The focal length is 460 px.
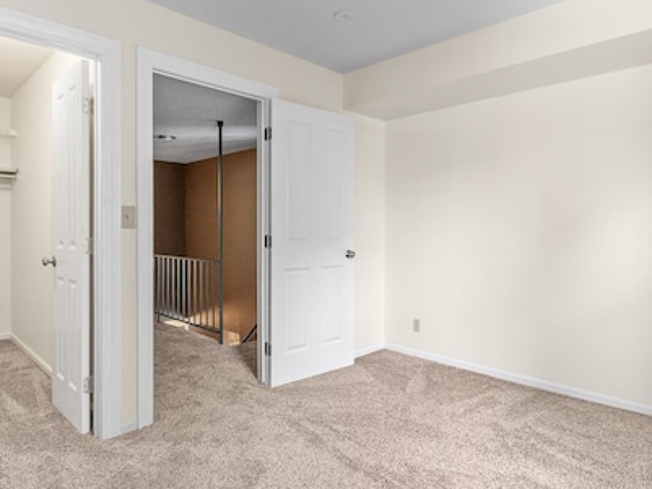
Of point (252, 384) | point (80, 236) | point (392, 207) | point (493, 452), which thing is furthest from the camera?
point (392, 207)

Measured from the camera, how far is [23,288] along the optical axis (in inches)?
177

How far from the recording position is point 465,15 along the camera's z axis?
2.66m

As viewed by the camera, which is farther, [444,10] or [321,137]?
[321,137]

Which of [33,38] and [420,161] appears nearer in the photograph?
[33,38]

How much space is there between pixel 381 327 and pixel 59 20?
3.22 m

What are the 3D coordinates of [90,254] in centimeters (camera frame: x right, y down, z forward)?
(-127, 5, 269)

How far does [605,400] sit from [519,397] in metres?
0.54

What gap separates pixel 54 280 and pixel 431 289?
2.73 m

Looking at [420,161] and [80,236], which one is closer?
[80,236]

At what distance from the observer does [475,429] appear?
101 inches

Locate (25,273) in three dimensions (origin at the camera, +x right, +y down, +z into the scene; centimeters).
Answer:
(-265, 26, 445)

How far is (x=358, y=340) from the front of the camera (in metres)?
4.07

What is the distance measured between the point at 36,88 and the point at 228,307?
12.9 feet

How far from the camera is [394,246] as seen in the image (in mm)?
4185

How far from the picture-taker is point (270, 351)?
339 cm

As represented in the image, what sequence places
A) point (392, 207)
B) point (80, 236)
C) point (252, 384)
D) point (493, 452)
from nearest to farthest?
point (493, 452) < point (80, 236) < point (252, 384) < point (392, 207)

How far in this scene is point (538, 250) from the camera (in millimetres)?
3159

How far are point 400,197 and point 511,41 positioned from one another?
5.59ft

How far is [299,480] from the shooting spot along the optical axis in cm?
210

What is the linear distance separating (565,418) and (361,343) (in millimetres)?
1835

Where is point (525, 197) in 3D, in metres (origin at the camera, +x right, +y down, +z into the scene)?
(1.47, -0.34, 3.22)

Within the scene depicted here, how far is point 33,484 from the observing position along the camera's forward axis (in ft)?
7.13
